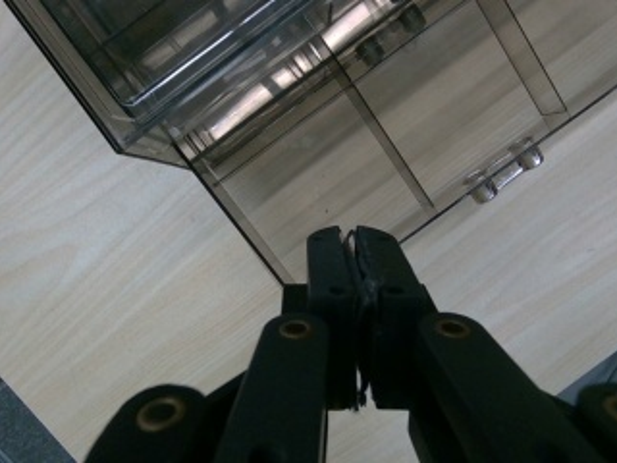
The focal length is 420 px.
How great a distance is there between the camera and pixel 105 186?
0.229 meters

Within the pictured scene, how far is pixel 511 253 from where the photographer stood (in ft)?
0.774

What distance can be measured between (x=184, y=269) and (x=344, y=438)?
135 mm

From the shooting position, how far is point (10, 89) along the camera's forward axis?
0.224 metres

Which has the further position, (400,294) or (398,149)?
(398,149)

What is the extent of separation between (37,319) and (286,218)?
5.90 inches

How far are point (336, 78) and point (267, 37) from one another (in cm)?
10.5

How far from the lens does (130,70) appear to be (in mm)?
159

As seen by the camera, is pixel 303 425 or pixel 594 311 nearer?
pixel 303 425

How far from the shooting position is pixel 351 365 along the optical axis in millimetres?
80

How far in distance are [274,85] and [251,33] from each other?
103 millimetres

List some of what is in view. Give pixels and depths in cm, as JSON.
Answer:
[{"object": "box", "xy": [369, 124], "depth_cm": 22.8}]

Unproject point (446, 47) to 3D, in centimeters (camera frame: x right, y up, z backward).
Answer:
(7.5, 10.0, -22.5)

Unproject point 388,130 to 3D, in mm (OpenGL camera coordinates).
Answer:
(44, 55, -229)

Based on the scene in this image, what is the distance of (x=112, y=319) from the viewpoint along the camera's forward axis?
0.770 feet

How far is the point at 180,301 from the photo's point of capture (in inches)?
9.24

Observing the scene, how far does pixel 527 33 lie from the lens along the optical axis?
22.5 cm

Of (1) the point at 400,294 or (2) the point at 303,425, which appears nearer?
(2) the point at 303,425
